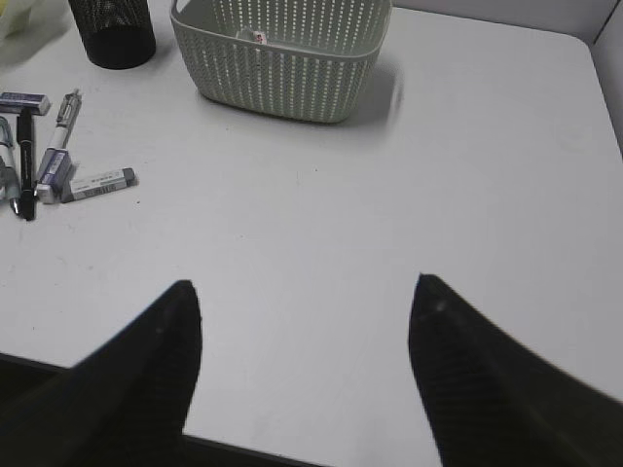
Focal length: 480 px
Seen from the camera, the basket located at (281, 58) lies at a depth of 17.2 inches.
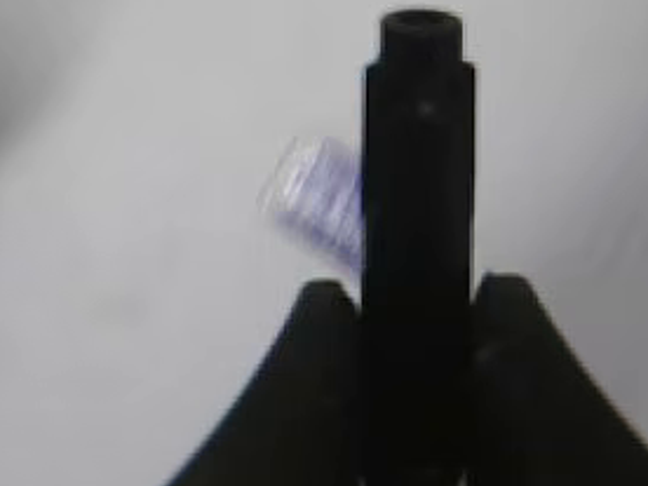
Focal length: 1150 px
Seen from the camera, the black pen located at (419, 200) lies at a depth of 4.0 inches.
